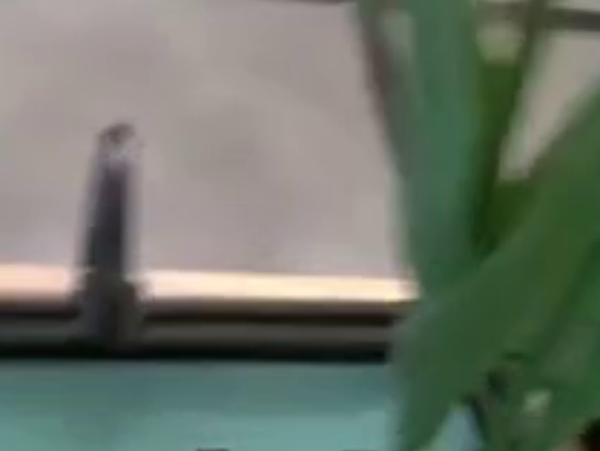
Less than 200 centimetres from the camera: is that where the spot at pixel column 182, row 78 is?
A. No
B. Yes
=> B
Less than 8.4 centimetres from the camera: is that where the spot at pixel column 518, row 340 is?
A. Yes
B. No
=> B
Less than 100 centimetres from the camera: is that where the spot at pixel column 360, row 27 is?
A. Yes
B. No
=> B
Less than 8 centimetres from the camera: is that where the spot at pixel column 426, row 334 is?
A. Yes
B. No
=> B
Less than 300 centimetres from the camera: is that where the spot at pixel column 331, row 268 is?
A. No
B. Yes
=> B
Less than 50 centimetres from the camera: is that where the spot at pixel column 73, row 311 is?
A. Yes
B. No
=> A
